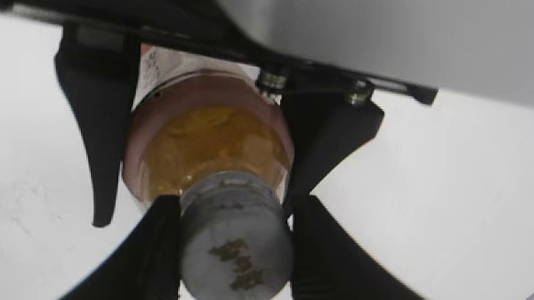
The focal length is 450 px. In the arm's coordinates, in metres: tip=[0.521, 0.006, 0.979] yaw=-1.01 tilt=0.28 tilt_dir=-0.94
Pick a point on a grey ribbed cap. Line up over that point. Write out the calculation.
Grey ribbed cap: pixel (236, 251)
Going straight down, the gripper lands at: (238, 232)
Gap right in the image: about -0.007 m
Gap up in the image: about 0.009 m (measured parallel to the ground, though from here the point appears below the landing spot)
Image right, in the arm's axes = (cos(yaw), sin(yaw)) = (cos(-1.01), sin(-1.01)) = (0.532, -0.847)
Image up, in the arm's axes = (-sin(yaw), cos(yaw)) = (0.847, 0.532)
Move = gap right * image right + gap up * image up = -0.007 * (0.532, -0.847) + 0.009 * (0.847, 0.532) = (0.004, 0.011) m
Goal = tip + move = (0.521, 0.006) + (0.004, 0.011) = (0.525, 0.017) m
Distance to move = sqrt(0.004^2 + 0.011^2) = 0.012 m
Lined up before the move (within 0.02 m)? 0.012 < 0.02, so yes
